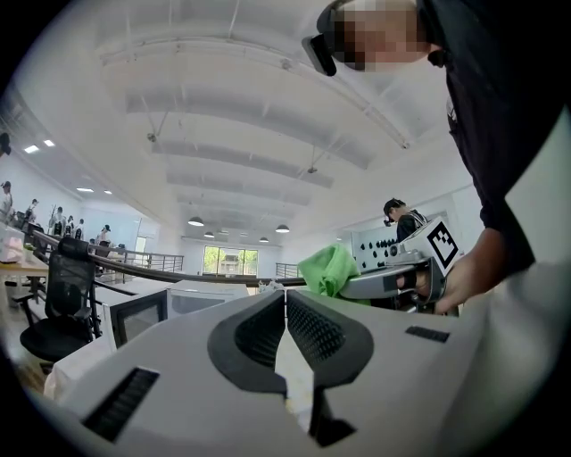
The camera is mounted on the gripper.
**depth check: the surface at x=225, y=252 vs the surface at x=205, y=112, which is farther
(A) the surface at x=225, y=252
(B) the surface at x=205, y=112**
(A) the surface at x=225, y=252

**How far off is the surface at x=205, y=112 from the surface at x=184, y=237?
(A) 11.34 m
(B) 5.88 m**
(B) 5.88 m

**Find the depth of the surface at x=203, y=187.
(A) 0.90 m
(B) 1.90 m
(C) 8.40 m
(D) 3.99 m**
(D) 3.99 m

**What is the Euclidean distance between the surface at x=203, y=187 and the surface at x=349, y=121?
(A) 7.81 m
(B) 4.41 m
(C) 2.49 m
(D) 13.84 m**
(B) 4.41 m

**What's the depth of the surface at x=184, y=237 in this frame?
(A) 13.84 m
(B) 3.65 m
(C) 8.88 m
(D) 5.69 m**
(D) 5.69 m

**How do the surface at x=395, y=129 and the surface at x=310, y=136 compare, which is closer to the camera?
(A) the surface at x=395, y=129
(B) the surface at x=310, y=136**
(A) the surface at x=395, y=129

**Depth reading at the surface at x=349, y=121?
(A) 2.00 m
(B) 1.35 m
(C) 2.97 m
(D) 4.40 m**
(A) 2.00 m

